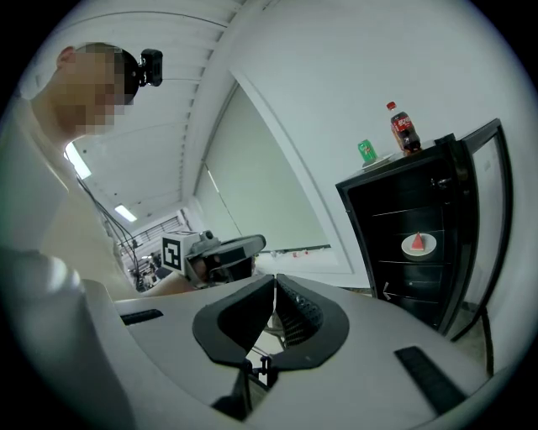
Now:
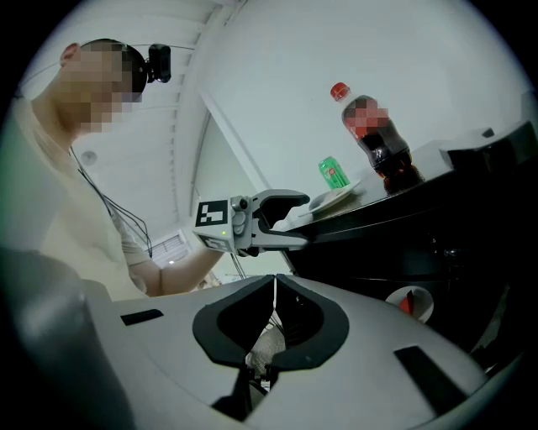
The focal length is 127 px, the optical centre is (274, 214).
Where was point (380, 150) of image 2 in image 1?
[407, 138]
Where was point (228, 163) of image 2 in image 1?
[252, 139]
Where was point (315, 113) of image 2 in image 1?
[353, 107]
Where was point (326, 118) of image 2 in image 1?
[361, 113]
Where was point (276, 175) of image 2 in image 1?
[311, 151]
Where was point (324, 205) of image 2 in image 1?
[378, 162]
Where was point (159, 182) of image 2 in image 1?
[167, 158]
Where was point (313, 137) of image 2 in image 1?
[350, 124]
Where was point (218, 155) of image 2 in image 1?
[240, 132]
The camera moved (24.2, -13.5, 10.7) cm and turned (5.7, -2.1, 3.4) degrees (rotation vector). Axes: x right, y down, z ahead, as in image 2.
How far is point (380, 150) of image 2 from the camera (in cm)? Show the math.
In image 1: (407, 138)
Lens distortion: too large to triangulate
Estimated depth ≈ 12.8 cm
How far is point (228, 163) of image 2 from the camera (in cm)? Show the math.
In image 1: (252, 139)
Lens distortion: too large to triangulate
Estimated depth ≈ 119.6 cm
